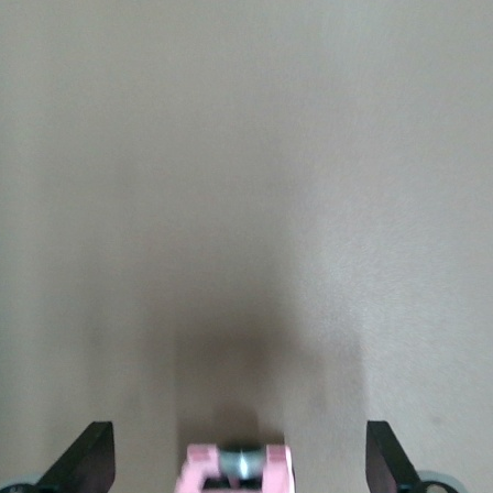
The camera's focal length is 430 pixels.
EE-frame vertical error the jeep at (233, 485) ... down 0.026 metres
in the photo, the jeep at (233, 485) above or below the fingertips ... below
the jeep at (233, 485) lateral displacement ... left 0.003 metres
